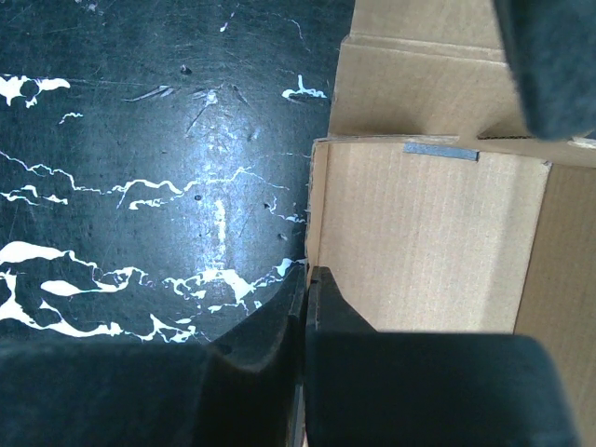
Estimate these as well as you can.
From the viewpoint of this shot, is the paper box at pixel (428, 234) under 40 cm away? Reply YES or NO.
YES.

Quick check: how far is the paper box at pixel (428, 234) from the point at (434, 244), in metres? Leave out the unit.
0.005

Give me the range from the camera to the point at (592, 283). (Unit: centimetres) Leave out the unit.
12.2

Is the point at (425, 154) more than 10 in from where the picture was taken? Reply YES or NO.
NO.

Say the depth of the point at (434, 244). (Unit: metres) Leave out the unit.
0.157

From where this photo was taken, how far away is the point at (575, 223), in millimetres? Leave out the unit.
130

